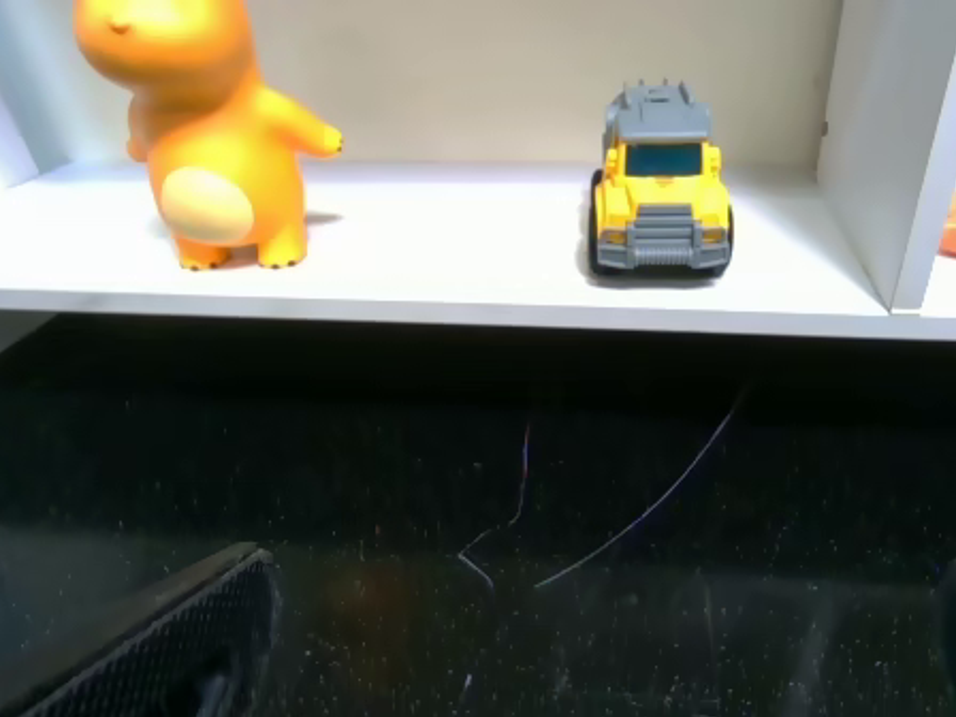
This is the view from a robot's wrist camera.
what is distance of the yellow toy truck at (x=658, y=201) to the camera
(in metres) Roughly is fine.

Depth: 0.28m.

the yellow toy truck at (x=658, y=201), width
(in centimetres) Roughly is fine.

That'd be about 5cm.

